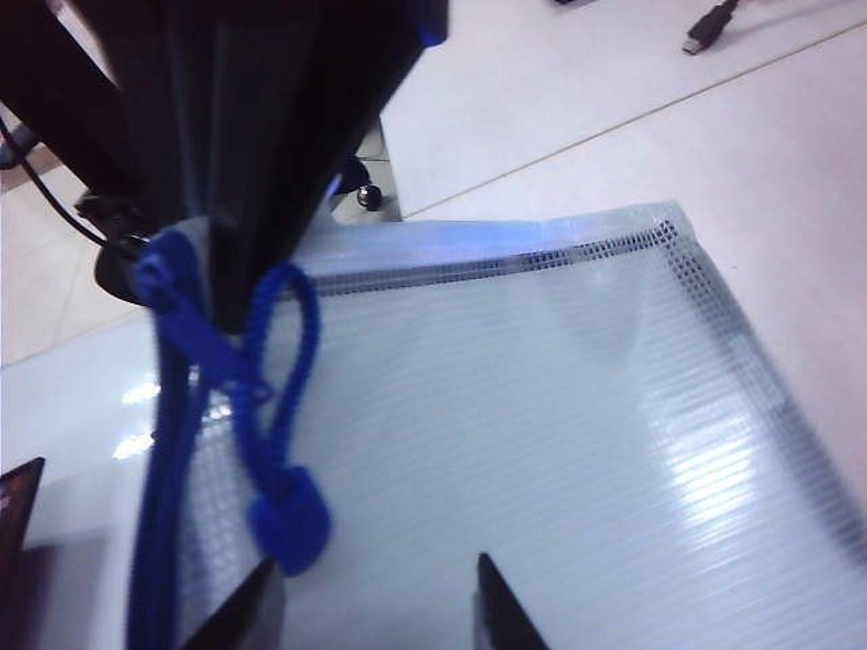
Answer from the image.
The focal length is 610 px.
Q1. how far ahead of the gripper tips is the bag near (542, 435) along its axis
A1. 17.3cm more.

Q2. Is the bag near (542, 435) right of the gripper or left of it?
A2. Going by the photo, right.

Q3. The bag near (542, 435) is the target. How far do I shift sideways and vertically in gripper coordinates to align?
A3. Move the gripper 5.6cm right and 12.8cm down.

